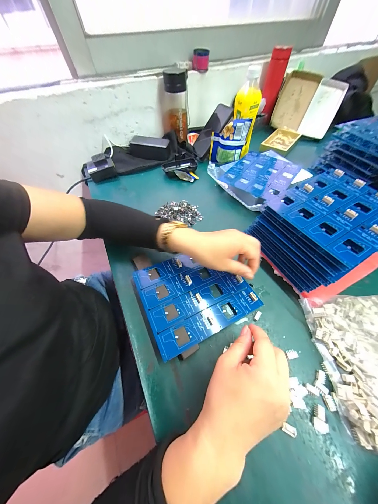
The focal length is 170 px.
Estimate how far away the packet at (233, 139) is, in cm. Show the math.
Opposite edges: (234, 119), (220, 164)
Real size: about 14.7 cm
Size in the image = sqrt((234 - 220)^2 + (164 - 119)^2) = 47 px
Depth = focal length * real size / size in the image = 170 * 14.7 / 47 = 53.2 cm
